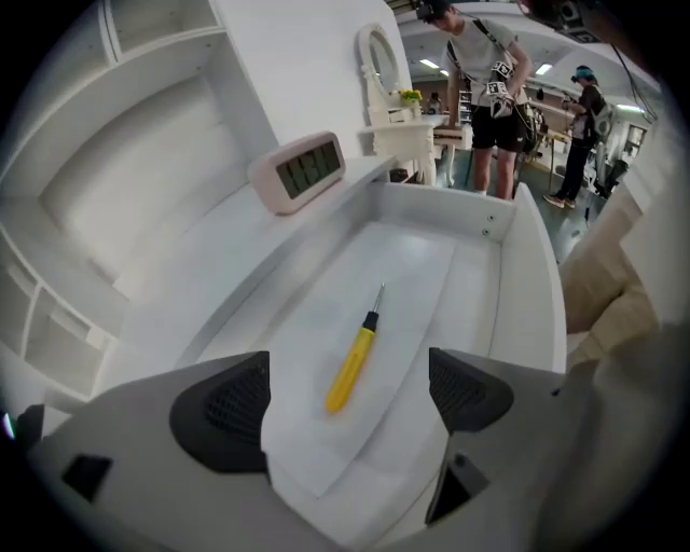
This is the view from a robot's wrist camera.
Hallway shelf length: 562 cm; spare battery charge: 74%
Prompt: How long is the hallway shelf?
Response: The hallway shelf is 562 cm long.

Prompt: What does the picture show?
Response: A gripper is held over an open white drawer with a screwdriver in it, beside a digital clock, with people standing in the room behind.

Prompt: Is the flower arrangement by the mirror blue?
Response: No, the flowers are yellow.

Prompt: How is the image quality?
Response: It is a wide fisheye view with dark corners and a slightly soft look.

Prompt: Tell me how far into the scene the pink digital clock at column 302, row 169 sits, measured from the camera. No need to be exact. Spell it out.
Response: Eighteen centimetres.

